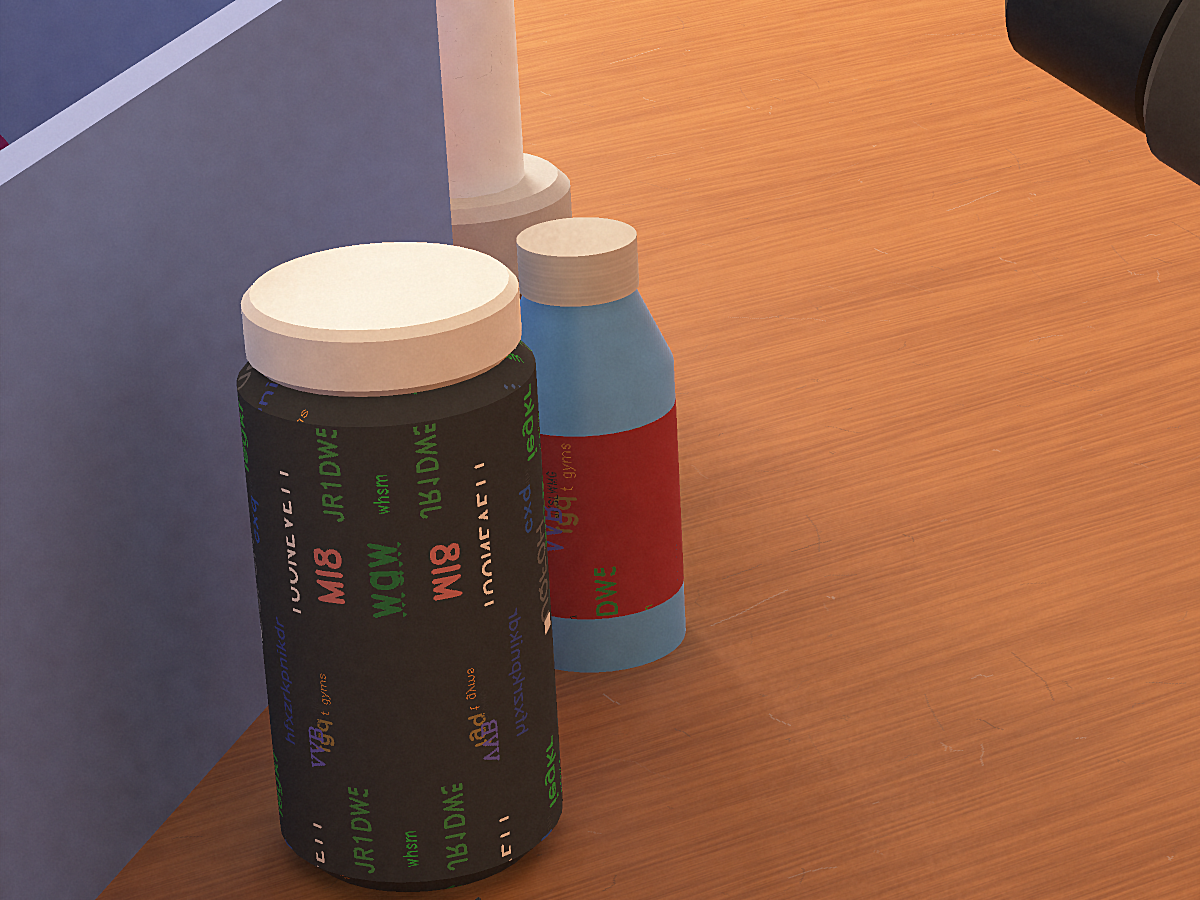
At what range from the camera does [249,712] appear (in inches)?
32.32

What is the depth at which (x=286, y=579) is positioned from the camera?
71.6 cm

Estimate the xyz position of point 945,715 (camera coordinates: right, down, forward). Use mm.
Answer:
(85, 65, 808)

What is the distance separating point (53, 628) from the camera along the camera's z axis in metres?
0.716

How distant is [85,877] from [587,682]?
0.151 metres

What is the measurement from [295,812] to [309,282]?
121 millimetres

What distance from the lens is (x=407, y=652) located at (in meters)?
0.712

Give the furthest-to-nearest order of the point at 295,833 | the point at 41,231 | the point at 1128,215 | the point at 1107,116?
the point at 1107,116 → the point at 1128,215 → the point at 295,833 → the point at 41,231

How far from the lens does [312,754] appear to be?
2.395 feet

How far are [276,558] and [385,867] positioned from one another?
0.245ft

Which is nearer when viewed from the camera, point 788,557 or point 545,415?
point 545,415

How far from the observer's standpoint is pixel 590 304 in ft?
2.658

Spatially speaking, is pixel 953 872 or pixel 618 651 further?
pixel 618 651

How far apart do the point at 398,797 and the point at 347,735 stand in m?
0.018

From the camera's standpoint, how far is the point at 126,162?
0.733 meters

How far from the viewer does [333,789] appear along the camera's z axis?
2.395 feet

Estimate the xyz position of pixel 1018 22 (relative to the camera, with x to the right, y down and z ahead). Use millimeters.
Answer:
(99, -101, 779)

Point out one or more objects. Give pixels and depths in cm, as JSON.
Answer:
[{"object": "jar", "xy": [401, 563], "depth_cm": 70.4}]
